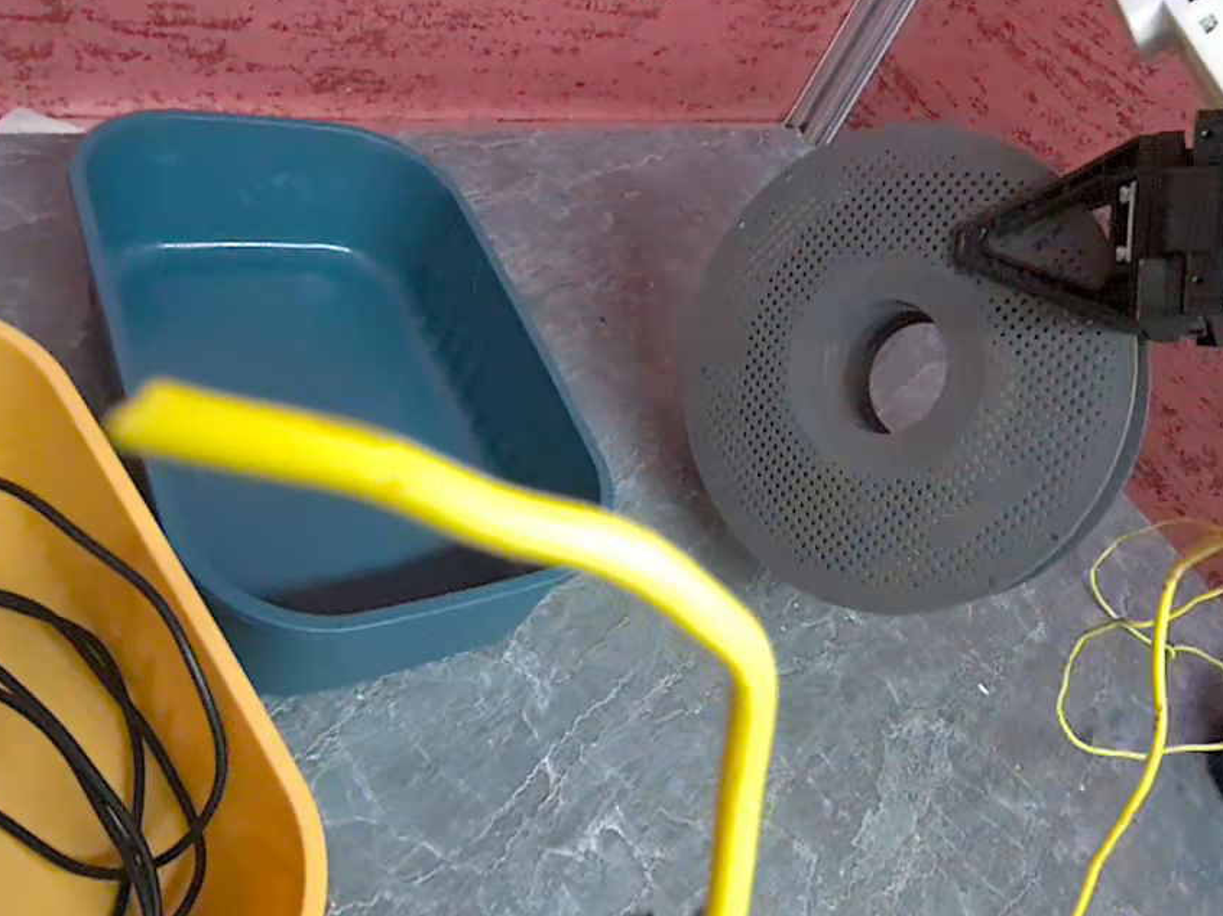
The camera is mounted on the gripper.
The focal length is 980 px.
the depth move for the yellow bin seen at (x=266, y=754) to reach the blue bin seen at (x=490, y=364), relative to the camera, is farther
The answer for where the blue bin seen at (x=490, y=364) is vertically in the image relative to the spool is up.
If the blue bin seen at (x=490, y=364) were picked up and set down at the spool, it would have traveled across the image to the right.
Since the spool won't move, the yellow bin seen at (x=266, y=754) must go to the right in the image to meet it.
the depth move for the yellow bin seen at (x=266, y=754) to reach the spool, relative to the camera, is farther
